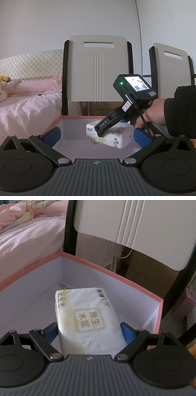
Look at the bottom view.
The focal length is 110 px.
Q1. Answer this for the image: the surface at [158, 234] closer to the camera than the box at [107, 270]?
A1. Yes

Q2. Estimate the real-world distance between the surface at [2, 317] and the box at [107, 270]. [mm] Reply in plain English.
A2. The distance of the surface at [2, 317] from the box at [107, 270] is about 288 millimeters.

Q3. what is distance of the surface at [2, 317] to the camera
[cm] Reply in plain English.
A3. The camera is separated from the surface at [2, 317] by 20.3 centimeters.

